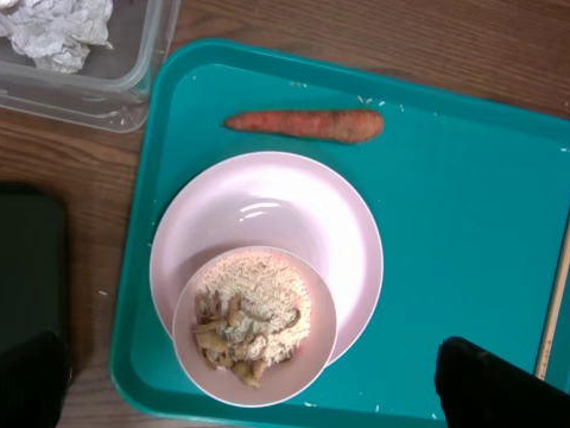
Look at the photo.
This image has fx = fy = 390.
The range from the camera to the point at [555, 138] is 37.0 cm.
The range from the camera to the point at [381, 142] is 33.6 cm.
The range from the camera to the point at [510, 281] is 37.1 cm.
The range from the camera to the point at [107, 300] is 29.8 cm.
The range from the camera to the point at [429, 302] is 35.5 cm.
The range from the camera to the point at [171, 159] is 30.0 cm.
